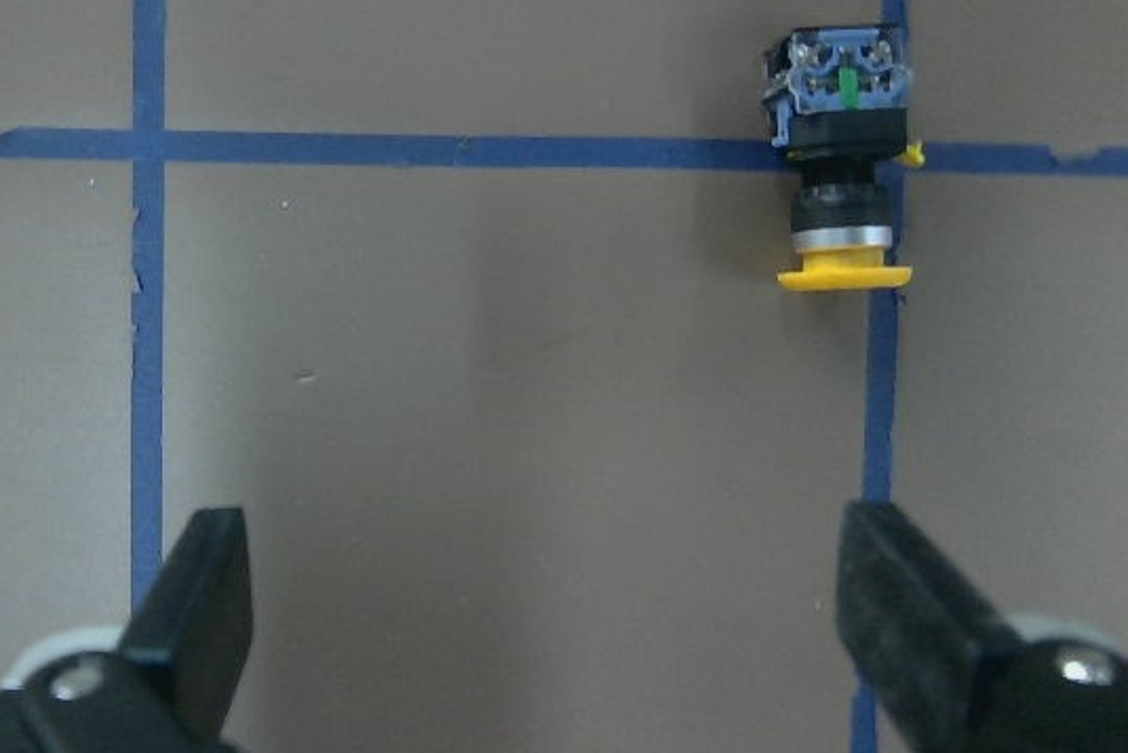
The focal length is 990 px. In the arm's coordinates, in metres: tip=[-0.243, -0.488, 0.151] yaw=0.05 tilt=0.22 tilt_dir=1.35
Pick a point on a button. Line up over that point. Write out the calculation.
Button: at (846, 174)
Going straight down, the gripper lands at: (491, 424)
Error right in the image ≈ 0.102 m
Error up in the image ≈ 0.073 m
Image right, in the arm's axes = (cos(yaw), sin(yaw)) = (cos(0.05), sin(0.05)) = (0.999, 0.050)
Image up, in the arm's axes = (-sin(yaw), cos(yaw)) = (-0.050, 0.999)
Move = error right × image right + error up × image up = 0.102 × (0.999, 0.050) + 0.073 × (-0.050, 0.999) = (0.098, 0.078) m
Target = tip + move = (-0.243, -0.488) + (0.098, 0.078) = (-0.145, -0.410) m
Length of the move = √(0.098² + 0.078²) = 0.125 m
Lined up before moving (within 0.02 m)? 0.125 ≥ 0.02, so no
